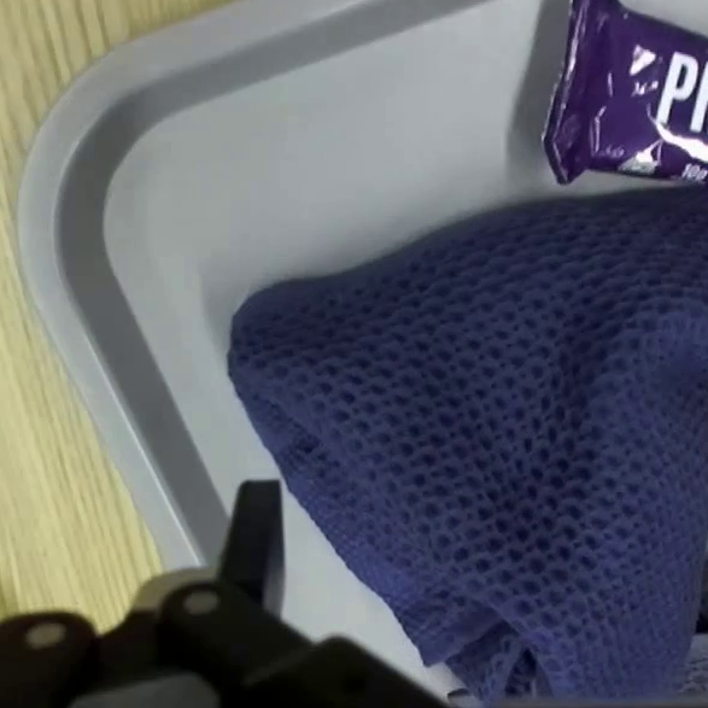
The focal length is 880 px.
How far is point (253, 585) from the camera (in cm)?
12.1
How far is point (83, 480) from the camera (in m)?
0.283
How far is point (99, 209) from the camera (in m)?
0.243
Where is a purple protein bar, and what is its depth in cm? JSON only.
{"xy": [676, 105], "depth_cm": 22.2}
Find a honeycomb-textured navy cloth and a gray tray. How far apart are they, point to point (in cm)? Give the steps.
Honeycomb-textured navy cloth: at (531, 392), depth ≈ 22.3 cm
Gray tray: at (290, 133), depth ≈ 24.0 cm
Gap across the image ≈ 9.4 cm
Depth gap = 24.0 - 22.3 = 1.7 cm
Total distance = √(gap across the image² + depth gap²) = √(9.4² + 1.7²) = 9.6 cm
